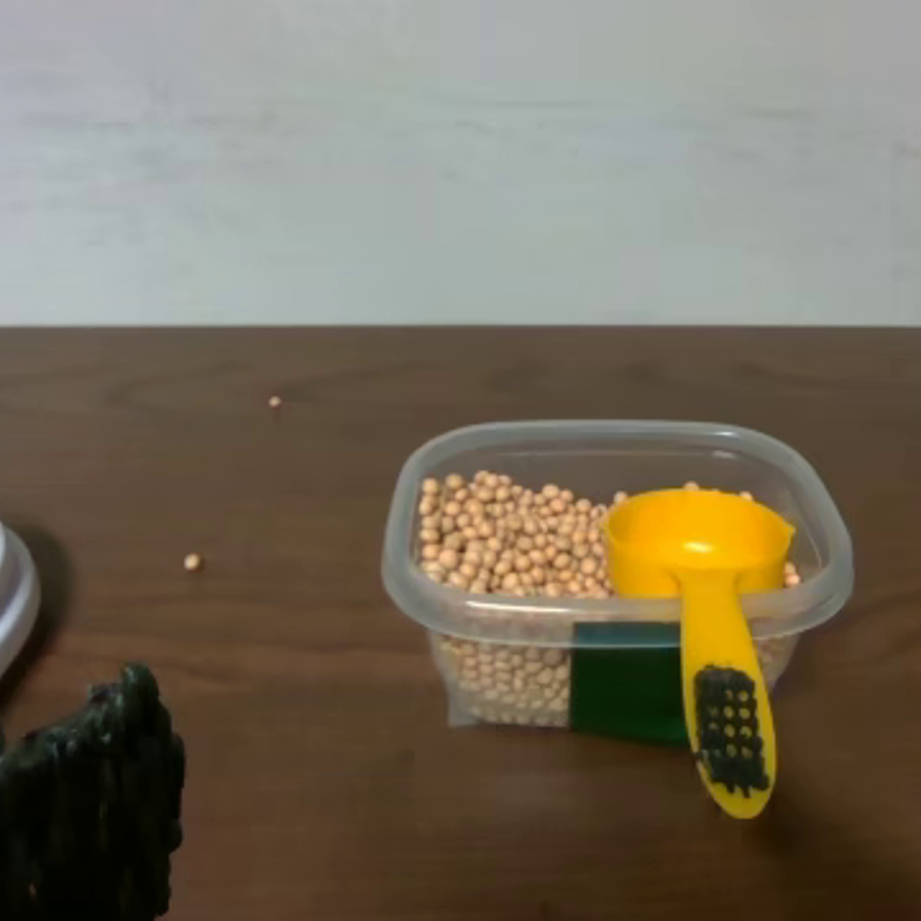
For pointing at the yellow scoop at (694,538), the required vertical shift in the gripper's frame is down.
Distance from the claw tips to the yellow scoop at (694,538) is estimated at 23cm.
